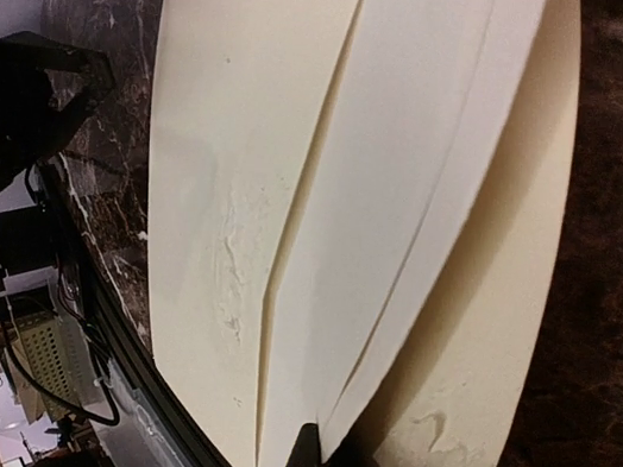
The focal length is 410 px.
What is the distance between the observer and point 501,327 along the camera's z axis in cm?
6.7

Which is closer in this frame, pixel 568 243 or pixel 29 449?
pixel 568 243

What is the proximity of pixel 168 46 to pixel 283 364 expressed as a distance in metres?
0.12

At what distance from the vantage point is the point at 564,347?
0.06 metres

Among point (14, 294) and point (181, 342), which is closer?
point (181, 342)

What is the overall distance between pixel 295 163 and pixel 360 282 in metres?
0.03

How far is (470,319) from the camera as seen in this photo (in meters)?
0.07

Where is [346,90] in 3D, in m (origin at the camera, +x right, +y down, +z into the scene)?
(0.007, -0.030, 0.081)

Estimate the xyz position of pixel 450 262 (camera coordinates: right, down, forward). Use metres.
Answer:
(0.026, 0.005, 0.072)

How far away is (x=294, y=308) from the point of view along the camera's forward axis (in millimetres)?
108

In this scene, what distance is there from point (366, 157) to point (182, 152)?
81mm

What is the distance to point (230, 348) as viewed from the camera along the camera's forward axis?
139 millimetres

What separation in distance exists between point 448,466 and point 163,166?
5.46 inches

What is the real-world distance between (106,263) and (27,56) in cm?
14.4

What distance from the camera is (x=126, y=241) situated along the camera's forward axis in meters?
0.20

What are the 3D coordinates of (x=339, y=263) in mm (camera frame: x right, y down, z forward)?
(6, 7, 93)

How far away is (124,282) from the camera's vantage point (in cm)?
22.3

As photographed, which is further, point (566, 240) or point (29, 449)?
point (29, 449)

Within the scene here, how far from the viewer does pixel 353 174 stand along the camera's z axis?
84mm

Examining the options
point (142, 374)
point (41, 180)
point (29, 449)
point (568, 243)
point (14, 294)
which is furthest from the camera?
point (29, 449)

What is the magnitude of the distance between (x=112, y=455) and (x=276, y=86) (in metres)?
0.67

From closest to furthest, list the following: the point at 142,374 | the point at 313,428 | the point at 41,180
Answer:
1. the point at 313,428
2. the point at 142,374
3. the point at 41,180

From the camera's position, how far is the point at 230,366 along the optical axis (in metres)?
0.14
